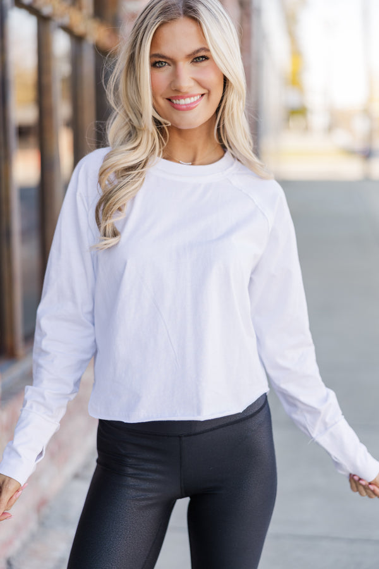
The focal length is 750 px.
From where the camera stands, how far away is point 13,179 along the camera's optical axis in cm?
331

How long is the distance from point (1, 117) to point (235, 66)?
65.1 inches

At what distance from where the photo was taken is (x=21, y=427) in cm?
169

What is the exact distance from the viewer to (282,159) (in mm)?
27969

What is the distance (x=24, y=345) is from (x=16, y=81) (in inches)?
66.0

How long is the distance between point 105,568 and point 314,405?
0.66 meters

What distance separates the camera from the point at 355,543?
3203mm

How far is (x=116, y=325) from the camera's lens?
5.78ft

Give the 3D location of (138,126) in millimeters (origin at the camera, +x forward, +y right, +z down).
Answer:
(1893, -129, -399)

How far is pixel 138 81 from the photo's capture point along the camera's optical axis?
6.00 feet

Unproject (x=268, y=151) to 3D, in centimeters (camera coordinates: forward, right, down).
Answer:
(1952, 207, -347)

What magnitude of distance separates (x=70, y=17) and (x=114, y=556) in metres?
3.14

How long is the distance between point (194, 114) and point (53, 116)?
2198 mm

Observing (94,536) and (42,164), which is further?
(42,164)

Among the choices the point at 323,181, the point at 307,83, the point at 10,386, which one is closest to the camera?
the point at 10,386

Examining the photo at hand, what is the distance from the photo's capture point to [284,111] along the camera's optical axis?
45.9m

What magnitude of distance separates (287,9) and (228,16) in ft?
100

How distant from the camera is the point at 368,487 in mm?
1951

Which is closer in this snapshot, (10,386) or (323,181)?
(10,386)

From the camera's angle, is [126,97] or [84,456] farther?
[84,456]

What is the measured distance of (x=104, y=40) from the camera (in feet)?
15.5

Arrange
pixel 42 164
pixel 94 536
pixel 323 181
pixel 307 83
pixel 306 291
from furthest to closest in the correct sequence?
pixel 307 83, pixel 323 181, pixel 306 291, pixel 42 164, pixel 94 536

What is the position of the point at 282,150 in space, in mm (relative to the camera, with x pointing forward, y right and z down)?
(34125, 4252, -6097)
